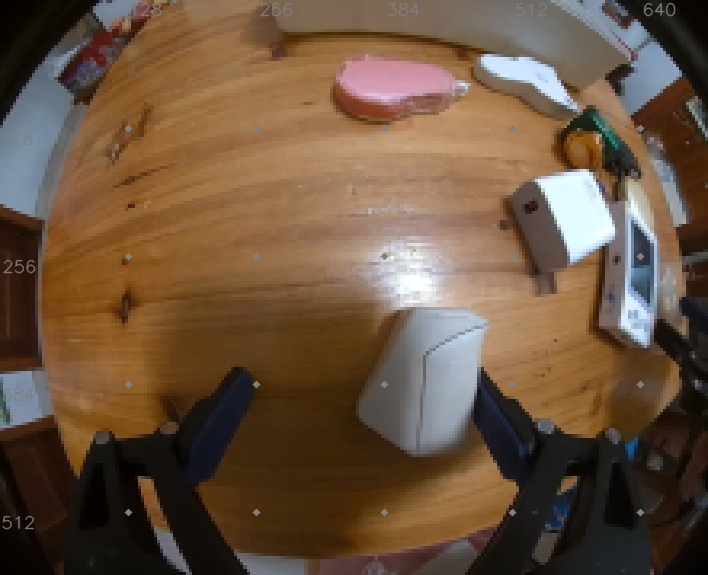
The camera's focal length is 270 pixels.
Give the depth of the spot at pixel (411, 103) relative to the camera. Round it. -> Estimated at 4 inches.
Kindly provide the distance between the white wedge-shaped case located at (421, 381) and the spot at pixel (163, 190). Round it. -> 6 inches
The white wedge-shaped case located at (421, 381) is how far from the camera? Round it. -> 4 inches from the camera.
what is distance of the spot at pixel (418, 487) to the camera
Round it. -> The camera is 4 inches from the spot at pixel (418, 487).
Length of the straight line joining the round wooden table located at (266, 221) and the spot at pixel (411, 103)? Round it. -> They're about 4 inches apart.
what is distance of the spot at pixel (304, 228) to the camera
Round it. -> Close to 5 inches.
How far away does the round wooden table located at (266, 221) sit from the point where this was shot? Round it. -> The camera is 5 inches from the round wooden table located at (266, 221).
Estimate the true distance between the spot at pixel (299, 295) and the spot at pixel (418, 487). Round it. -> Somewhere around 4 inches.
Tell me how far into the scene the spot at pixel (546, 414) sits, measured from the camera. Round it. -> Its depth is about 4 inches.
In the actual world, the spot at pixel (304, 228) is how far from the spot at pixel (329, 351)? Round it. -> I get 2 inches.
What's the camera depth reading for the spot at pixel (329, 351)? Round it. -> Its depth is about 4 inches.
